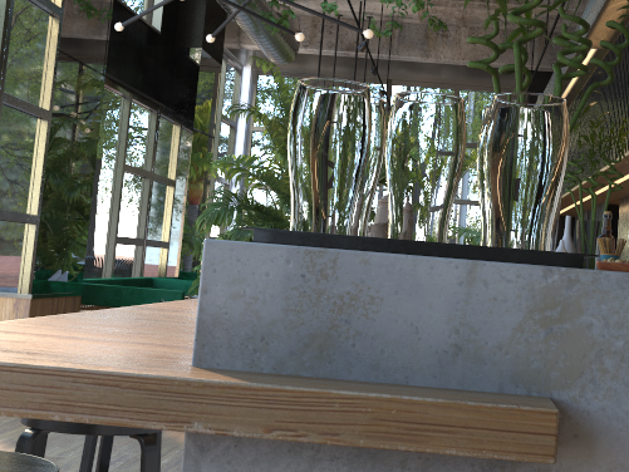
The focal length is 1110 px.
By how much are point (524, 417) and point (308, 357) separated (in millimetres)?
277

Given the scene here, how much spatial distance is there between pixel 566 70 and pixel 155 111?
21.5 feet

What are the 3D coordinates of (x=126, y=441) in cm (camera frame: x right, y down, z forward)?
(-111, 122, 692)

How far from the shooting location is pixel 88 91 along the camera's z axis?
851cm

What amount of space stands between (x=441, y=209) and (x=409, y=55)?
13.8 meters

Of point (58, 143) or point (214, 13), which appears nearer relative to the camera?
point (58, 143)

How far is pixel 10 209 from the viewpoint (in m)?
7.84

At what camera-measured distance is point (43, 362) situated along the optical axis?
1274 mm

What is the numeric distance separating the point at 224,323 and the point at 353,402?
8.5 inches

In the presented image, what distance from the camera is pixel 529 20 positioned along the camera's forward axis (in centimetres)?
310

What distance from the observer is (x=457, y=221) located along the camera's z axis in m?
15.6

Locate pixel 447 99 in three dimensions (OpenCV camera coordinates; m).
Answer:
(0.17, -0.17, 1.40)

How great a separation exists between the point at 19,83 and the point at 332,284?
6.94 m

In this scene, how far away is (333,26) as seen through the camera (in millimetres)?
15059

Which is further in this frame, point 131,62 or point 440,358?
point 131,62

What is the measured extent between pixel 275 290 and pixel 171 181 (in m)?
10.6

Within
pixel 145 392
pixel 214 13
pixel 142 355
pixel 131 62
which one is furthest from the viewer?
pixel 214 13

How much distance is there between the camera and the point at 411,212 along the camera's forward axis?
4.59ft

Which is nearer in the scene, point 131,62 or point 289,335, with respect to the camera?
point 289,335

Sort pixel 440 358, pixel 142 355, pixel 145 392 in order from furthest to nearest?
pixel 142 355 > pixel 440 358 > pixel 145 392

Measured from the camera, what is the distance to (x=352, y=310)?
1.32m

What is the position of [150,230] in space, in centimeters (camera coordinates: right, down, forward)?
(-170, -7, 1182)

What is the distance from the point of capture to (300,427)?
1204mm
